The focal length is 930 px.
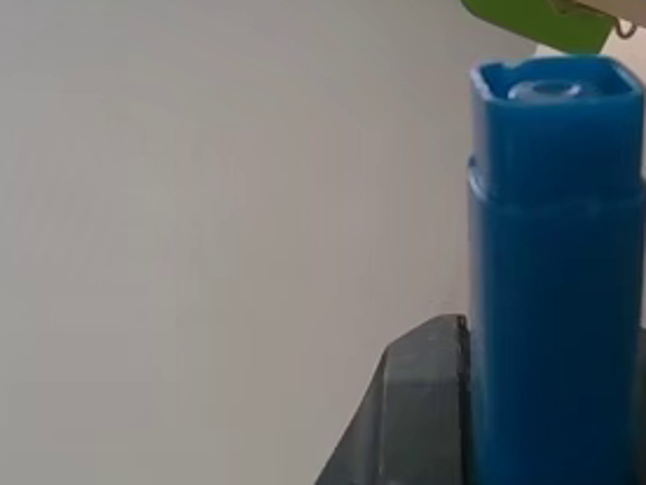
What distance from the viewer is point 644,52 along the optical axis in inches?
16.36

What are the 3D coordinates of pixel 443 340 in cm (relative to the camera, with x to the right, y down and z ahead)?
(1.1, 0.9, 8.3)

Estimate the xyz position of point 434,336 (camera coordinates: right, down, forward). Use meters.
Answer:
(0.010, 0.009, 0.085)

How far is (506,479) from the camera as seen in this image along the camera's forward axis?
0.062m

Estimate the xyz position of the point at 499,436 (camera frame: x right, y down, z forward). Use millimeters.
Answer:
(12, 13, 62)

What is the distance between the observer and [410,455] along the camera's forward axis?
69 millimetres

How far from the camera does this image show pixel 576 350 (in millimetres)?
59

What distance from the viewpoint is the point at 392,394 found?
0.076 meters

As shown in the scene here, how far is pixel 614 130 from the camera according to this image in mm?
57

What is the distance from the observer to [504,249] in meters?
0.059

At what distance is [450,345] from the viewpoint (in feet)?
0.268

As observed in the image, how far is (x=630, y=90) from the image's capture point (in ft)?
0.192
